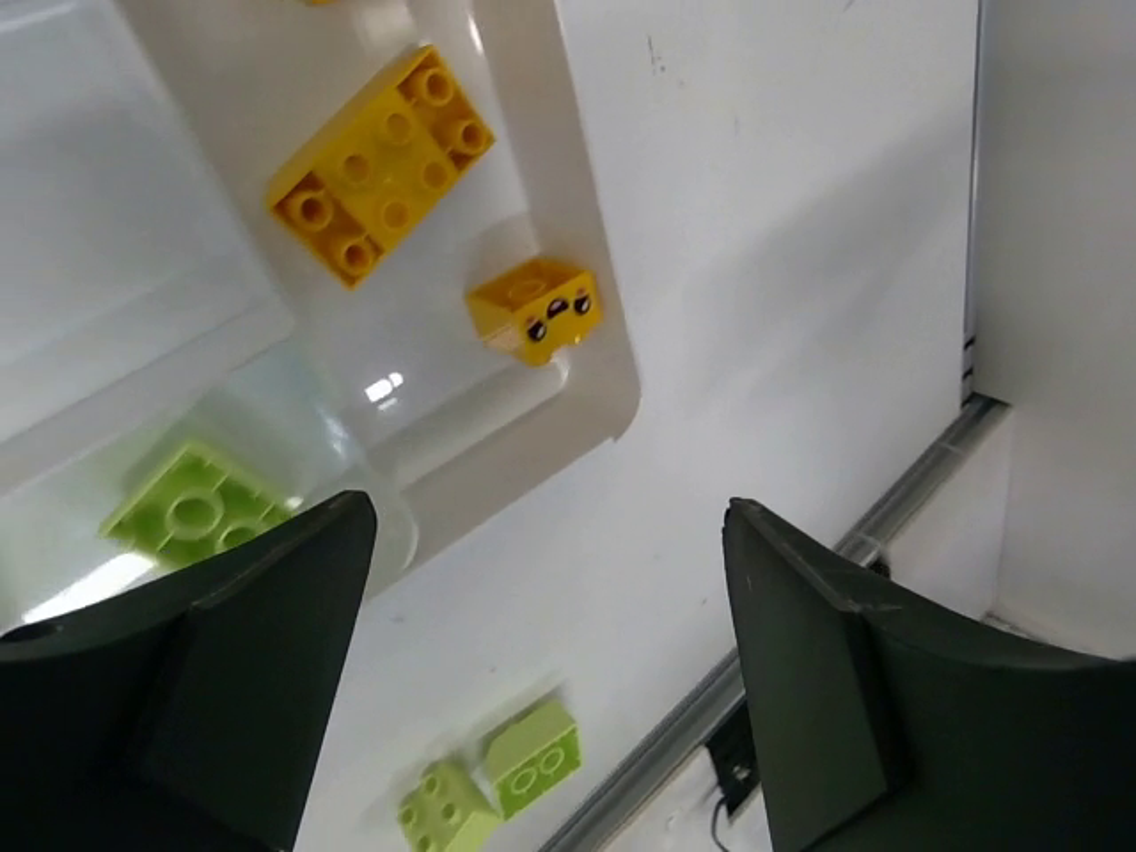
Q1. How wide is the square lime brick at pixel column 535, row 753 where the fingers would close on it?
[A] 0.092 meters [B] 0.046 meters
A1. B

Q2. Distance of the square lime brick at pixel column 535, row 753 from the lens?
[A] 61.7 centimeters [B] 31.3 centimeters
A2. B

